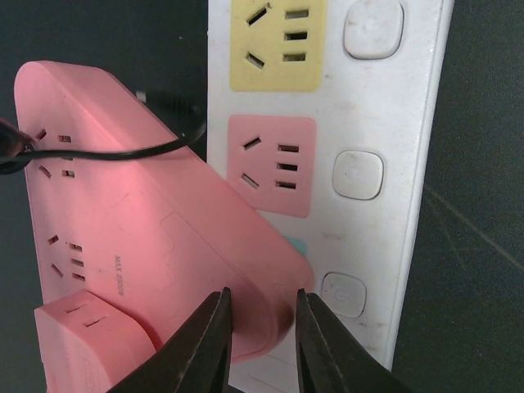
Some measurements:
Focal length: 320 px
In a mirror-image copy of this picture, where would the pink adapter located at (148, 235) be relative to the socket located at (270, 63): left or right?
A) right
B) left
A
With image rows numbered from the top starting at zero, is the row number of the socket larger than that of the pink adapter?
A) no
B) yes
A
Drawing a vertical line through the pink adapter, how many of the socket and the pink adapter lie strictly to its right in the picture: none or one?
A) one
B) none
A
